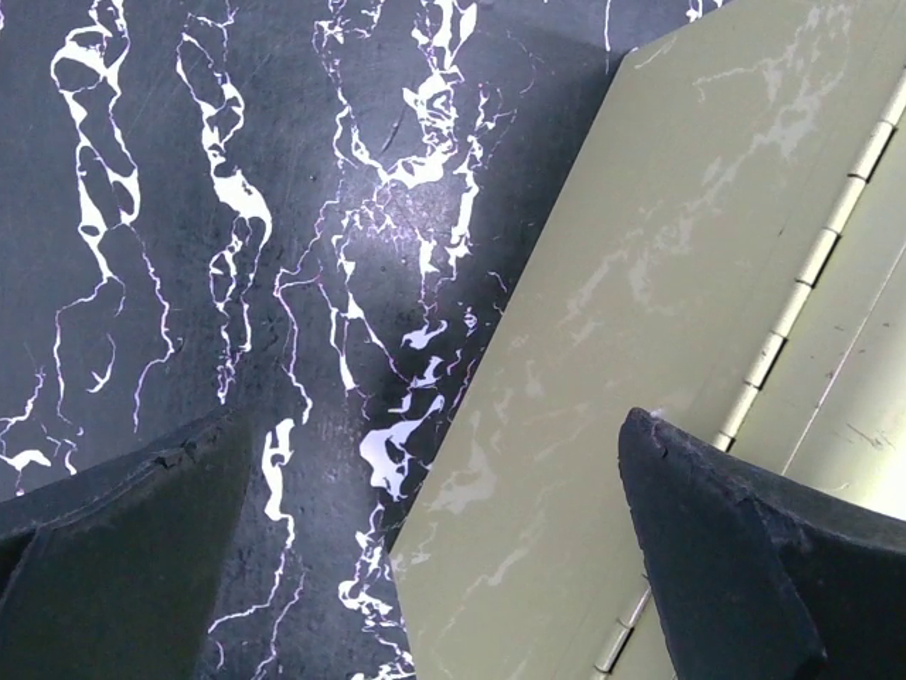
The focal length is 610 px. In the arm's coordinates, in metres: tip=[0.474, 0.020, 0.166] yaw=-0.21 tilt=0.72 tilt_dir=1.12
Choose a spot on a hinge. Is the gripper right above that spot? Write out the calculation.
Hinge: at (861, 173)
Spot straight below the gripper: (372, 328)
Offset right in the image ≈ 0.086 m
Offset up in the image ≈ 0.058 m
Image right, in the arm's axes = (cos(yaw), sin(yaw)) = (cos(-0.21), sin(-0.21)) = (0.978, -0.208)
Image up, in the arm's axes = (-sin(yaw), cos(yaw)) = (0.208, 0.978)
Move = offset right × image right + offset up × image up = 0.086 × (0.978, -0.208) + 0.058 × (0.208, 0.978) = (0.096, 0.039) m
Goal = tip + move = (0.474, 0.020) + (0.096, 0.039) = (0.570, 0.059) m
Distance to move = √(0.096² + 0.039²) = 0.104 m
Lined up (within 0.02 m)? 0.104 ≥ 0.02, so no
